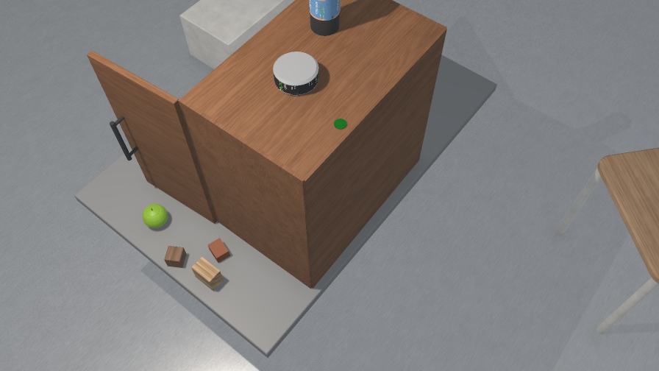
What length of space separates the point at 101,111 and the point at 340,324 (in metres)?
1.38

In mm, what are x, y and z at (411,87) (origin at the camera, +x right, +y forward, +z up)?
(167, 1229, 199)

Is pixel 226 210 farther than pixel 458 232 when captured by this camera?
No

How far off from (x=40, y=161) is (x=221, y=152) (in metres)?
1.60

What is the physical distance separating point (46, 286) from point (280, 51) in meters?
1.46

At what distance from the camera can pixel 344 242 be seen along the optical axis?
56.27 inches

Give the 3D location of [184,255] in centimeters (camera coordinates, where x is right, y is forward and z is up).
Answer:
(-34.8, 144.3, -16.6)

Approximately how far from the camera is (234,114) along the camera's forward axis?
3.611 feet

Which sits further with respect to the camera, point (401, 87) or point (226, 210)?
point (226, 210)

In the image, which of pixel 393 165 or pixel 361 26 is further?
pixel 393 165

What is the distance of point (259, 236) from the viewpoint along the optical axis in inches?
54.41

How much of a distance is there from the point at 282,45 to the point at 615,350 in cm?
157.1

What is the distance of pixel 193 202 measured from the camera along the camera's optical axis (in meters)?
1.47

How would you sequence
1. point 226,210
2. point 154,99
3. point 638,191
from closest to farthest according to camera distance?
point 154,99 → point 226,210 → point 638,191

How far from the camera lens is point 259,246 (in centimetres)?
143.0

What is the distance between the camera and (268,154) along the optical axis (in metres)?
1.05

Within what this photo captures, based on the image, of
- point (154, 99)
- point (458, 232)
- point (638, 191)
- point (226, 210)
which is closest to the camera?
point (154, 99)

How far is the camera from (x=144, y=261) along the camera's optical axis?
2198 millimetres

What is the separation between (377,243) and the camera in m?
2.23

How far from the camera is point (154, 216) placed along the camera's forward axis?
4.786 feet

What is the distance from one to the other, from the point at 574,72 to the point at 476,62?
16.90 inches

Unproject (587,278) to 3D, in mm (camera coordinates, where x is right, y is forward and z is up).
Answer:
(923, 2155, -333)

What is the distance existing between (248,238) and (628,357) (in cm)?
138.5
